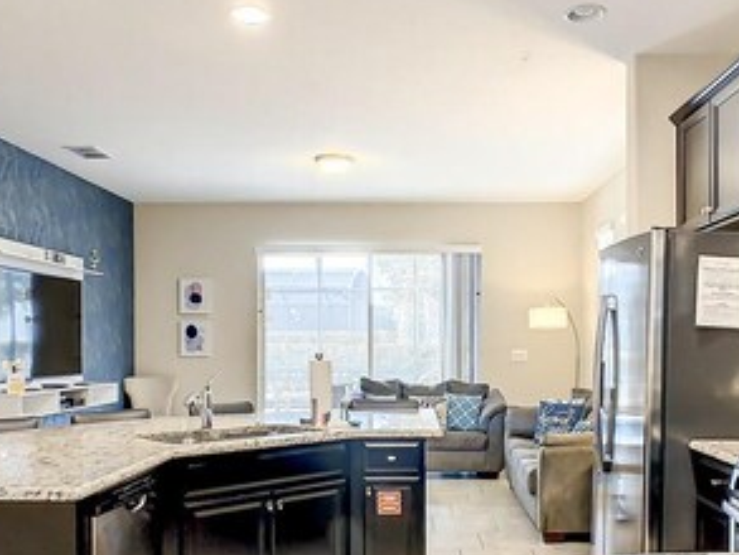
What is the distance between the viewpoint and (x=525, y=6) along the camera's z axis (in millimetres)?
3548

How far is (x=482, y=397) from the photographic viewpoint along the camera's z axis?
7527mm

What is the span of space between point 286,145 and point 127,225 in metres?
3.00

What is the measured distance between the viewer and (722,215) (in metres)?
3.47

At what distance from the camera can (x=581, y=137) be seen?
222 inches

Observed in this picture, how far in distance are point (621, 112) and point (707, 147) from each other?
149 cm

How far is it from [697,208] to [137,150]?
13.5ft

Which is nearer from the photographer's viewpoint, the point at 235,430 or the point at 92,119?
the point at 235,430

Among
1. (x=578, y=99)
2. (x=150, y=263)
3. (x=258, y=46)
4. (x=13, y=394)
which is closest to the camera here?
(x=258, y=46)

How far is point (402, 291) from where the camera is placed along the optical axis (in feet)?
27.4

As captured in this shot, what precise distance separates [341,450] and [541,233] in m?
5.31

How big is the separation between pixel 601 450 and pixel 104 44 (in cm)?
302

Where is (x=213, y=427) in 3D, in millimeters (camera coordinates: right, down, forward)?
(-688, 671, 3578)

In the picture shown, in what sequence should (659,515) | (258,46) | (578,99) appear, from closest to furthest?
1. (659,515)
2. (258,46)
3. (578,99)

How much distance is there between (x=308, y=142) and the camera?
5.92m

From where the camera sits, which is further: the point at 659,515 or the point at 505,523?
the point at 505,523

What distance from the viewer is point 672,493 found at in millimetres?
3017

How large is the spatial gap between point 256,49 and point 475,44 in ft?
3.46

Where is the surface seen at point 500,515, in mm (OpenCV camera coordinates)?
(940, 1705, 5614)

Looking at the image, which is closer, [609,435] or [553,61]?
[609,435]

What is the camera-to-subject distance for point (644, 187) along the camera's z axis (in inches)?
162

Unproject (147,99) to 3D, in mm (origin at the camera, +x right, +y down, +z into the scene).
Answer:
(-1287, -1017, 4966)

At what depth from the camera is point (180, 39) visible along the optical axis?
13.1 ft
